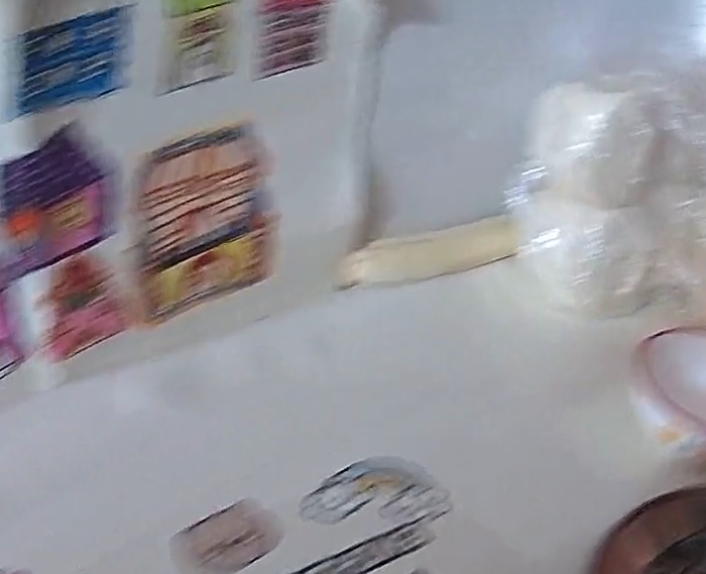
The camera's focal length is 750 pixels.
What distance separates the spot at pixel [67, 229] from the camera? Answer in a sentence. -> Seen from the camera, the spot at pixel [67, 229] lies at a depth of 35.1cm.
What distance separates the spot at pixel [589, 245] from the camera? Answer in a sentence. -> Seen from the camera, the spot at pixel [589, 245] lies at a depth of 43.1cm.
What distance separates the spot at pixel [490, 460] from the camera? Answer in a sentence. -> Seen from the camera, the spot at pixel [490, 460] lies at a depth of 35.0cm.
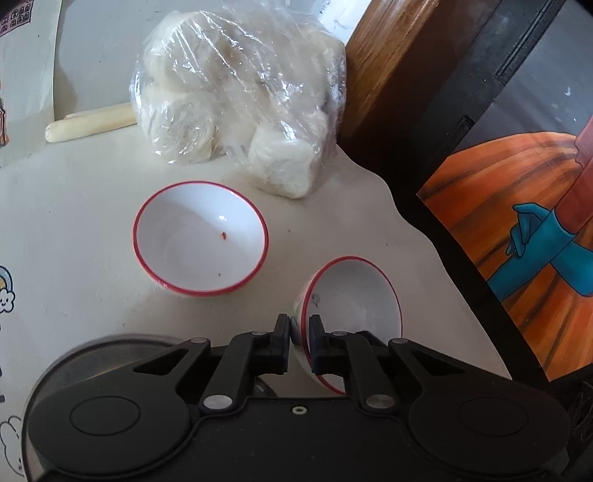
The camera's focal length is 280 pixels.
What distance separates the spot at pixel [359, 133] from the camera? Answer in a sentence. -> Seen from the camera, the spot at pixel [359, 133] lies at a depth of 36.8cm.
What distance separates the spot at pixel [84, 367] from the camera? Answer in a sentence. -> Seen from the camera, the spot at pixel [84, 367] lies at a depth of 10.1cm.
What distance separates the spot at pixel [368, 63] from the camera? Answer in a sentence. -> Seen from the camera, the spot at pixel [368, 63] lies at a depth of 28.6cm.
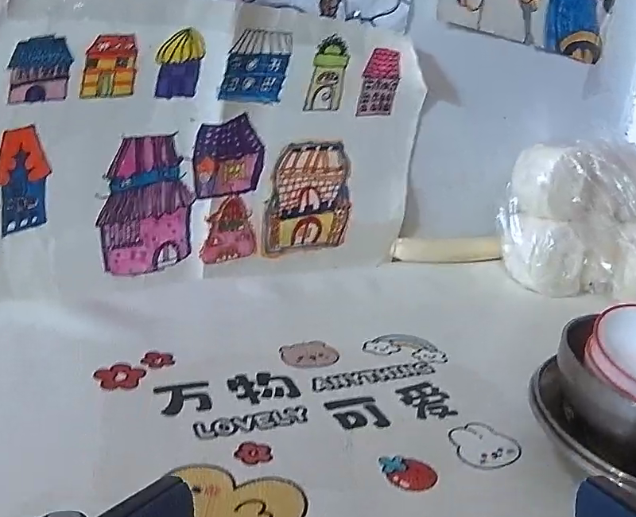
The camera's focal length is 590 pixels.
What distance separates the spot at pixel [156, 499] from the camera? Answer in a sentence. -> Seen from the camera, the spot at pixel [156, 499] lies at a depth of 11.3cm.
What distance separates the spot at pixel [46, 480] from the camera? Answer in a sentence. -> Seen from the camera, the spot at pixel [46, 480] lies at a depth of 24.9cm.
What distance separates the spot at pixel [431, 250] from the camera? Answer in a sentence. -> Seen from the camera, the spot at pixel [431, 250] lies at a depth of 56.7cm.
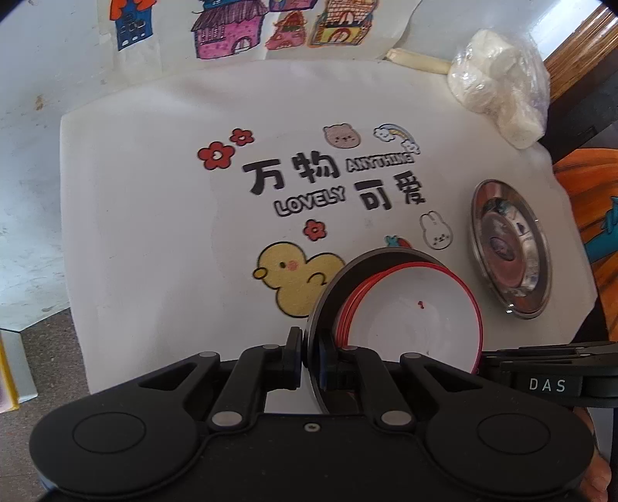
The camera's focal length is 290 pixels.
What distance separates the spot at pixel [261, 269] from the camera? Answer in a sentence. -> Seen from the camera, the spot at pixel [261, 269] lies at a depth of 21.0cm.
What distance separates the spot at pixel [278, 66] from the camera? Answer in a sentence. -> Seen from the camera, the spot at pixel [278, 66] lies at a depth of 27.4cm.
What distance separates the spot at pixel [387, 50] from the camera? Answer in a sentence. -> Seen from the camera, the spot at pixel [387, 50] lies at a depth of 31.9cm.
